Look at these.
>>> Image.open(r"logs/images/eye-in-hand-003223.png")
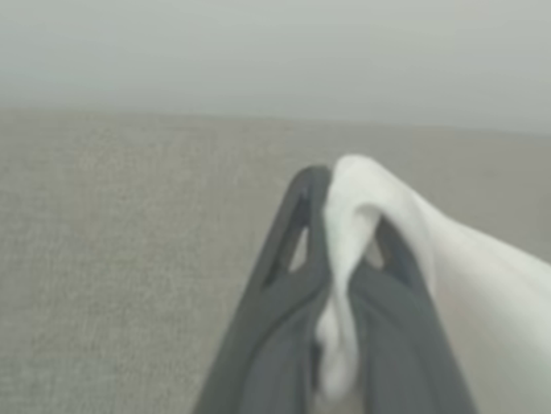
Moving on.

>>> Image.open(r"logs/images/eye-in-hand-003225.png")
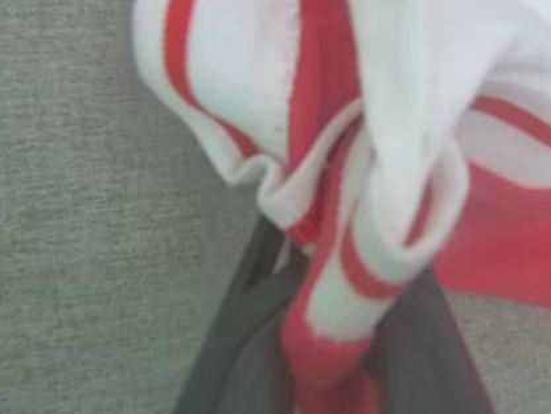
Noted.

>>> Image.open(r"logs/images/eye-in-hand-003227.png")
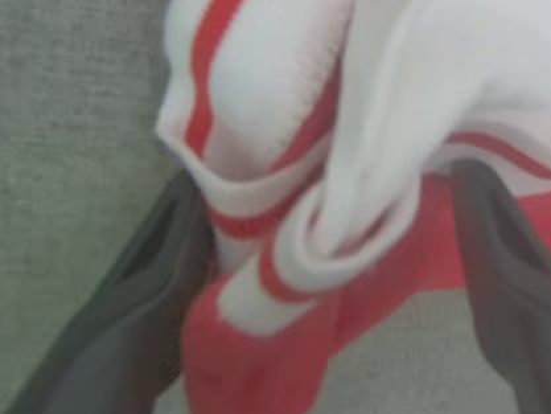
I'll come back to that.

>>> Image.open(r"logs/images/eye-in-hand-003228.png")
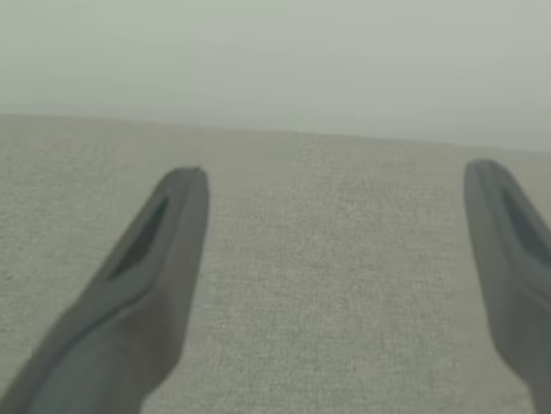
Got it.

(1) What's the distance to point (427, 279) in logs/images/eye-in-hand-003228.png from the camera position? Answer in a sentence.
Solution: The camera sees point (427, 279) in logs/images/eye-in-hand-003228.png at a depth of 14.3 inches.
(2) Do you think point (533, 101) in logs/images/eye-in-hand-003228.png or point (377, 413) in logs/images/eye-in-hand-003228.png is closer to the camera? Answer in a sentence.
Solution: The nearer to the camera, of point (533, 101) in logs/images/eye-in-hand-003228.png and point (377, 413) in logs/images/eye-in-hand-003228.png, is point (377, 413) in logs/images/eye-in-hand-003228.png.
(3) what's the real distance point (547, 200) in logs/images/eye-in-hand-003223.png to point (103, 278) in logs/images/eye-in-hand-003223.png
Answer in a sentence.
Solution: The estimated distance from point (103, 278) in logs/images/eye-in-hand-003223.png to point (547, 200) in logs/images/eye-in-hand-003223.png is 10.8 inches.
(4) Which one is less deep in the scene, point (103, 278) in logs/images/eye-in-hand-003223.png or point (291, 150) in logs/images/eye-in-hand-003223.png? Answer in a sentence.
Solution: Of point (103, 278) in logs/images/eye-in-hand-003223.png and point (291, 150) in logs/images/eye-in-hand-003223.png, the lower depth value goes to point (103, 278) in logs/images/eye-in-hand-003223.png.
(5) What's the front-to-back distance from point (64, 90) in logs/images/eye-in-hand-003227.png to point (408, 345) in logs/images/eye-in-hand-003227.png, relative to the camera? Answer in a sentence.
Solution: Subtracting the depth of point (64, 90) in logs/images/eye-in-hand-003227.png from that of point (408, 345) in logs/images/eye-in-hand-003227.png gives 1.4 inches.
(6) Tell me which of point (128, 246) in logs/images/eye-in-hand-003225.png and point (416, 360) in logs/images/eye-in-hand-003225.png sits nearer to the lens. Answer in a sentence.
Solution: Depth-wise, of point (128, 246) in logs/images/eye-in-hand-003225.png and point (416, 360) in logs/images/eye-in-hand-003225.png, the nearer is point (416, 360) in logs/images/eye-in-hand-003225.png.
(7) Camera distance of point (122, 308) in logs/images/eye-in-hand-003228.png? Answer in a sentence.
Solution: The distance between the camera and point (122, 308) in logs/images/eye-in-hand-003228.png comes out to 3.1 inches.
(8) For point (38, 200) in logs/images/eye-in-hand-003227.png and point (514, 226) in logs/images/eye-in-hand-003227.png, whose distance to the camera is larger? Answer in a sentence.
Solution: Of the pair point (38, 200) in logs/images/eye-in-hand-003227.png and point (514, 226) in logs/images/eye-in-hand-003227.png, the one farther out is point (38, 200) in logs/images/eye-in-hand-003227.png.
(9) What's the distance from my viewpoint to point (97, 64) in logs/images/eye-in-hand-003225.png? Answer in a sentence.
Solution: The photo places point (97, 64) in logs/images/eye-in-hand-003225.png at a depth of 6.3 inches.
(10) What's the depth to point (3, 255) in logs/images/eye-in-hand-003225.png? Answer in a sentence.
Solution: The distance between the lens and point (3, 255) in logs/images/eye-in-hand-003225.png is 6.1 inches.
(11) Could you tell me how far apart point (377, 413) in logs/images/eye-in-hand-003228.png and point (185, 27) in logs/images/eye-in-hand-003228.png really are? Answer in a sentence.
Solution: From point (377, 413) in logs/images/eye-in-hand-003228.png to point (185, 27) in logs/images/eye-in-hand-003228.png it is 18.7 inches.
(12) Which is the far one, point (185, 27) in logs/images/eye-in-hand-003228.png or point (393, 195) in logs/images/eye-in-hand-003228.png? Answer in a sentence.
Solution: Looking at point (185, 27) in logs/images/eye-in-hand-003228.png and point (393, 195) in logs/images/eye-in-hand-003228.png, the one further back is point (185, 27) in logs/images/eye-in-hand-003228.png.
